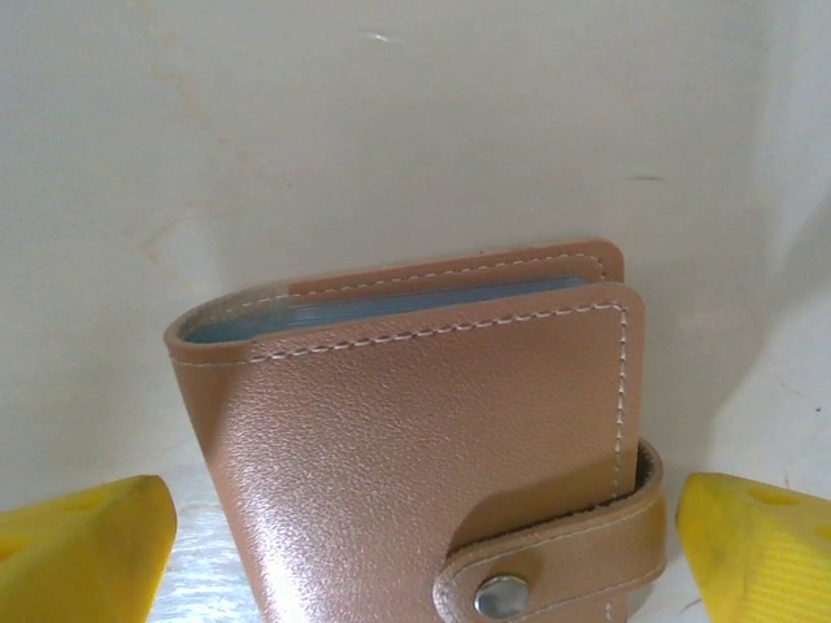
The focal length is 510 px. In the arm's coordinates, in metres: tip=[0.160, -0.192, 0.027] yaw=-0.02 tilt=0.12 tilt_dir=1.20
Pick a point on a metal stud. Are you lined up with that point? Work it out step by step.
Metal stud: pixel (501, 596)
Where the gripper would land: (424, 500)
Offset right in the picture ≈ 0.012 m
Offset up in the picture ≈ -0.009 m
Picture right, in the arm's axes = (cos(yaw), sin(yaw)) = (cos(-0.02), sin(-0.02)) = (1.000, -0.020)
Picture up, in the arm's axes = (-sin(yaw), cos(yaw)) = (0.020, 1.000)
Move = offset right * picture right + offset up * picture up = 0.012 * (1.000, -0.020) + (-0.009) * (0.020, 1.000) = (0.012, -0.009) m
New position = tip + move = (0.160, -0.192) + (0.012, -0.009) = (0.172, -0.201) m
Distance to move = sqrt(0.012^2 + (-0.009)^2) = 0.015 m
Lined up (within 0.02 m)? 0.015 < 0.02, so yes
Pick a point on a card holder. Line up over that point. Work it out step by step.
Card holder: pixel (427, 443)
Where the gripper would land: (424, 500)
Offset right in the picture ≈ 0.000 m
Offset up in the picture ≈ 0.019 m
Picture right, in the arm's axes = (cos(yaw), sin(yaw)) = (cos(-0.02), sin(-0.02)) = (1.000, -0.020)
Picture up, in the arm's axes = (-sin(yaw), cos(yaw)) = (0.020, 1.000)
Move = offset right * picture right + offset up * picture up = 0.000 * (1.000, -0.020) + 0.019 * (0.020, 1.000) = (0.000, 0.019) m
New position = tip + move = (0.160, -0.192) + (0.000, 0.019) = (0.160, -0.173) m
Distance to move = sqrt(0.000^2 + 0.019^2) = 0.019 m
Already lined up (within 0.02 m)? 0.019 < 0.02, so yes
